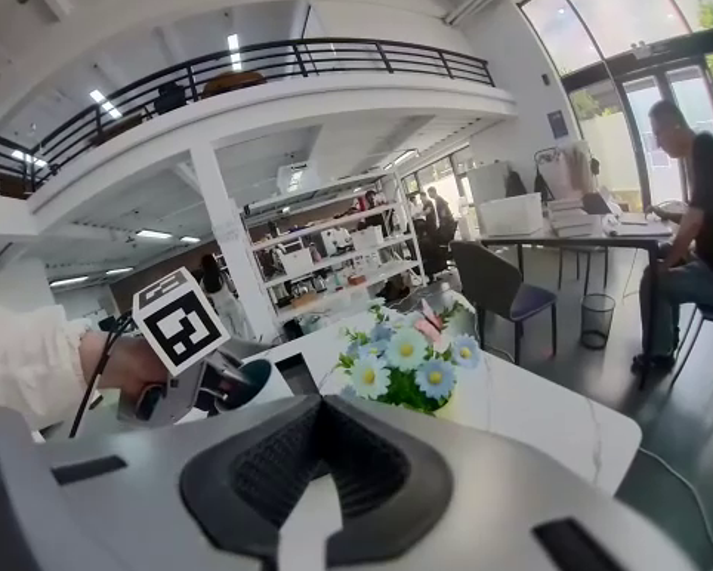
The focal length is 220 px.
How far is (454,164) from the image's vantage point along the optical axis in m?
5.33

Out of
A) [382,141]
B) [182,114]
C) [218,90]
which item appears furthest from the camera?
[382,141]

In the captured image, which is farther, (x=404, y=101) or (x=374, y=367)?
(x=404, y=101)

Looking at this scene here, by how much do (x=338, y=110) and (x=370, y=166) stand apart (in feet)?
11.02

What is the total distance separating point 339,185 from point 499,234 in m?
1.87

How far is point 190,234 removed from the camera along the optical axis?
4345 mm

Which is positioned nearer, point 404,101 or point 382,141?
point 404,101

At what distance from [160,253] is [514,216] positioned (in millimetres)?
6587

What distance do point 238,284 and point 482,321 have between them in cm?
220.2

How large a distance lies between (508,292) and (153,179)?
3962mm

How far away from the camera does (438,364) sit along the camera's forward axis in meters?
0.19

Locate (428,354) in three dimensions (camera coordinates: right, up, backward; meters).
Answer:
(0.065, -0.061, -0.193)

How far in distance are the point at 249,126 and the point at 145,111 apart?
154.2cm

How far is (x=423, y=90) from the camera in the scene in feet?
8.24

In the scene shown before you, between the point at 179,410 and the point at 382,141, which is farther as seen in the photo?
the point at 382,141

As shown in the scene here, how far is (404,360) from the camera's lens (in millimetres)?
182

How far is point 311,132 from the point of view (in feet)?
9.43

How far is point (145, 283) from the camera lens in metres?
4.20

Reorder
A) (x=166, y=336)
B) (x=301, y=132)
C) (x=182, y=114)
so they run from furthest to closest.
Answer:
(x=301, y=132) → (x=182, y=114) → (x=166, y=336)

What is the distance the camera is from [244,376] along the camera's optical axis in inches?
8.68

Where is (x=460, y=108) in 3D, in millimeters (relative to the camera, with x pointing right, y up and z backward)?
(1667, 2661, -2794)

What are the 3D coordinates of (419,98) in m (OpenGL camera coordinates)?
(0.929, 2.519, -2.513)

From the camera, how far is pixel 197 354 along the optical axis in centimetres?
16.4
